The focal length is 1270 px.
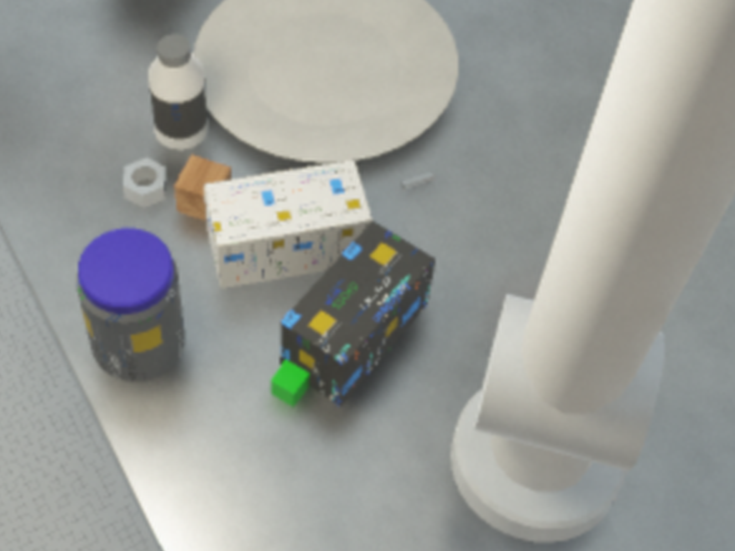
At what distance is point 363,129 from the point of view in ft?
4.032

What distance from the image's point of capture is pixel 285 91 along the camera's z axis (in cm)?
125.7

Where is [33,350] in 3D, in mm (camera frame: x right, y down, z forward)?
(-498, 114, 1857)

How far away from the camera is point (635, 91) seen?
1.969 feet

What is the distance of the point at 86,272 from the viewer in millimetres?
985

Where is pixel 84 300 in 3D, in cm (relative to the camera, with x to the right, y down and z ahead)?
(-22.5, 2.0, 99.2)

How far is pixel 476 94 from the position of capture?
1274mm

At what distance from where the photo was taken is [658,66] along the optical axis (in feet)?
1.889

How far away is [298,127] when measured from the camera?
1.230 m

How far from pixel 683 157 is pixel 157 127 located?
2.261ft

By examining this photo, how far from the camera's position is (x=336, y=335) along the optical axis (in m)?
1.026

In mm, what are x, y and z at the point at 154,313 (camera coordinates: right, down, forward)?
(-168, 30, 992)

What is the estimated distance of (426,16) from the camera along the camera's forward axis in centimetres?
130.8
